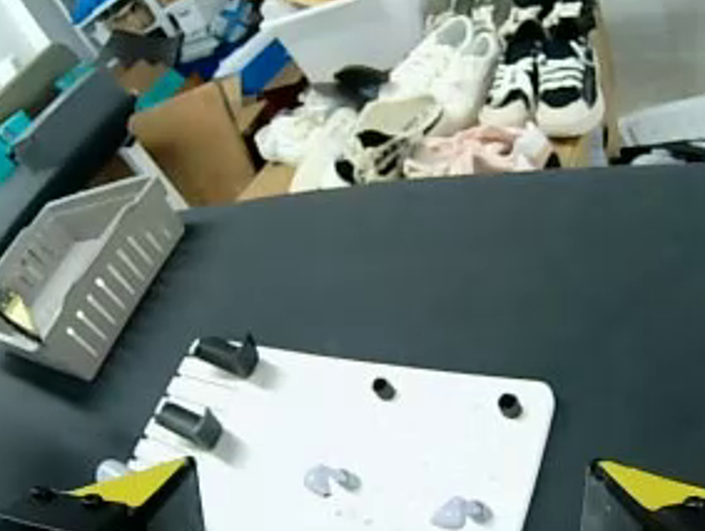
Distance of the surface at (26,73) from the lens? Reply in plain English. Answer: About 3.098 m.
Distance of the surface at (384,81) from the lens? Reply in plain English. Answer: About 0.975 m.
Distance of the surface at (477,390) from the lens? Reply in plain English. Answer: About 0.287 m.
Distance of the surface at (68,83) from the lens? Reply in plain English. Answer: About 3.046 m.
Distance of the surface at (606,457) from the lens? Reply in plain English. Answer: About 0.231 m.
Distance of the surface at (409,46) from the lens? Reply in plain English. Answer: About 1.173 m.
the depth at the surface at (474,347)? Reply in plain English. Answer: 0.317 m, roughly.
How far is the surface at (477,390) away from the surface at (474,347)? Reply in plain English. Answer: About 0.036 m, straight-line.
